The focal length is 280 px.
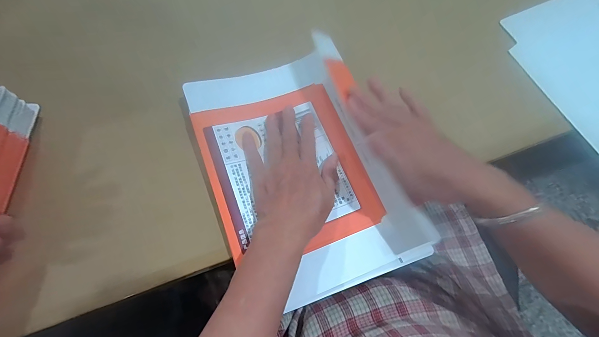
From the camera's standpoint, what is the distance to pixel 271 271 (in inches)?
10.27

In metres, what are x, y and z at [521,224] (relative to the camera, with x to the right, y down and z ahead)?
(0.209, 0.053, 0.265)

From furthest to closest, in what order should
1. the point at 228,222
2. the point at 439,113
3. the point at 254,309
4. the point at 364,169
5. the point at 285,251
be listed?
the point at 439,113
the point at 364,169
the point at 228,222
the point at 285,251
the point at 254,309

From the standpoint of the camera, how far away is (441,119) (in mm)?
514

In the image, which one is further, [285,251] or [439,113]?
[439,113]

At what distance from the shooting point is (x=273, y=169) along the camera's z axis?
325 millimetres

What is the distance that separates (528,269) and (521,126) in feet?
0.819

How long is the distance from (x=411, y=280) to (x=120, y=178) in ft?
1.376

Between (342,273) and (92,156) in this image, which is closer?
(342,273)

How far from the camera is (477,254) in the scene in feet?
1.368

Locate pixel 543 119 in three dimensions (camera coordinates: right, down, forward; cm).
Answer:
(35.7, -7.2, 41.1)

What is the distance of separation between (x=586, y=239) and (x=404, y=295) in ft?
0.684

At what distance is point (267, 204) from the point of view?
0.303 metres

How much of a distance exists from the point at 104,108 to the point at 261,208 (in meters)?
0.275

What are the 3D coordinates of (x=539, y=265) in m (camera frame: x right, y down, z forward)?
(0.230, 0.093, 0.269)

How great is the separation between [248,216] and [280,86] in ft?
0.619

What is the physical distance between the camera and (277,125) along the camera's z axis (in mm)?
363

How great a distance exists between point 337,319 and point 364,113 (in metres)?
0.266

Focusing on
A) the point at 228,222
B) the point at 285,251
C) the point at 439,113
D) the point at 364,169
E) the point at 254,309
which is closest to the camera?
the point at 254,309

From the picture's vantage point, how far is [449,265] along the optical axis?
16.05 inches

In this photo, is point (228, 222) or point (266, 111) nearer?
point (228, 222)

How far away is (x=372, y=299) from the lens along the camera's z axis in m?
0.384

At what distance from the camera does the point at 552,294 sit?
277 mm
